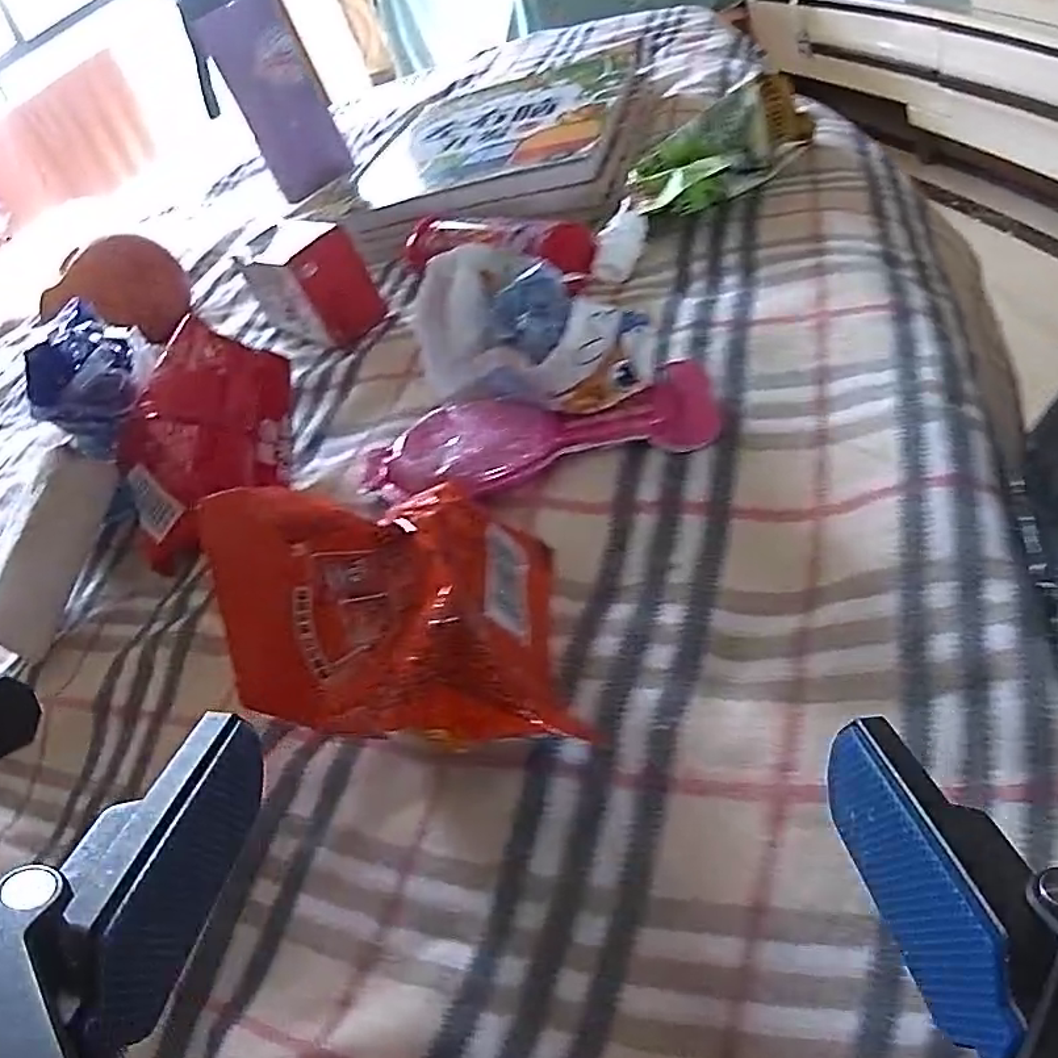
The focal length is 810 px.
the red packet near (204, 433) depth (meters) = 0.250
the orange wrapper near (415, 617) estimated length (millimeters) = 75
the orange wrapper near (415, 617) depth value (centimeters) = 16.1
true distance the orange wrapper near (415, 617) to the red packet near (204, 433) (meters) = 0.132
